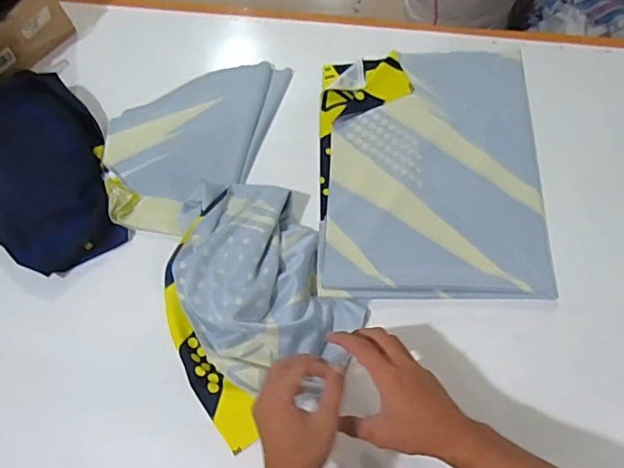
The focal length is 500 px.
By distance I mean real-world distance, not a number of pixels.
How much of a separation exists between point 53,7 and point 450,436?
846 millimetres

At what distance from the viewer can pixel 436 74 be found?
836mm

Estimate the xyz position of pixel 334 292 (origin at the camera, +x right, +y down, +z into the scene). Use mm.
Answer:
(29, 77, 645)

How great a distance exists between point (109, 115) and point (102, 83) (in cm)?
7.2

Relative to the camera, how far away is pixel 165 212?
710mm

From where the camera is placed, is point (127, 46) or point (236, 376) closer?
point (236, 376)

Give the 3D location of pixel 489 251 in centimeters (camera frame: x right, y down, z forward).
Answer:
(23.4, 2.3, 65.9)

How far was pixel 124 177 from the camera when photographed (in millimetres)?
731

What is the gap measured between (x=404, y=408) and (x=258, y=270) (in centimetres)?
25.4

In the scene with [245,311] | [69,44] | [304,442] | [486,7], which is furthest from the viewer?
[486,7]

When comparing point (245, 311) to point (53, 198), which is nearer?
point (245, 311)

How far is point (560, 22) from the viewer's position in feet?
4.80

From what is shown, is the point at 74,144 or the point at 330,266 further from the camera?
the point at 74,144

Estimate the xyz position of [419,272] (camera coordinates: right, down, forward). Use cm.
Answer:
(14.0, 5.1, 64.6)

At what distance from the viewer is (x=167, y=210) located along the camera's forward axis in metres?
0.71

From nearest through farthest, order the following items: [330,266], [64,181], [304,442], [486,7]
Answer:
[304,442]
[330,266]
[64,181]
[486,7]

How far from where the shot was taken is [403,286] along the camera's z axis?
638 mm

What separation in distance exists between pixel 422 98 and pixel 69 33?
0.59 meters

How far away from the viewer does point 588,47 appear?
788mm

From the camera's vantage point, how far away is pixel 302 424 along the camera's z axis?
44.9 cm

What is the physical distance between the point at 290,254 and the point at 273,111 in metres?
0.25

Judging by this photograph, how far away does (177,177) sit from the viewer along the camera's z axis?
0.73 meters

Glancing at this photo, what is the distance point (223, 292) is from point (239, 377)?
107mm
